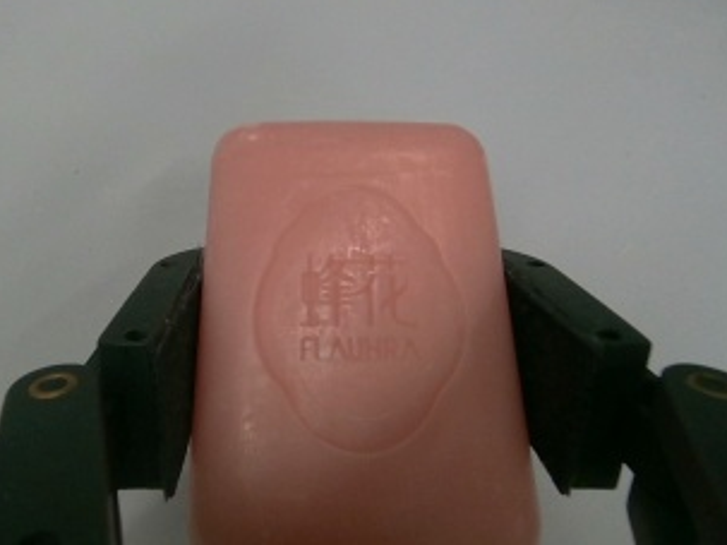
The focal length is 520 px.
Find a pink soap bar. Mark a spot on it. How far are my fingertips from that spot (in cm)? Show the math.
Where the fingertips would meet: at (334, 291), depth ≈ 11.4 cm
Pink soap bar: at (358, 442), depth ≈ 6.8 cm
Ahead = object depth − fingertip depth = 6.8 − 11.4 = -4.6 cm
Right of the fingertips ≈ -0.1 cm
Down from the fingertips ≈ 1.7 cm
Distance = √(ahead² + right² + down²) = √((-4.6)² + (-0.1)² + 1.7²) = 4.9 cm
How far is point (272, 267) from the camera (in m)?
0.07
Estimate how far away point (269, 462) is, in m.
0.07
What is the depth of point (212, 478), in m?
0.07
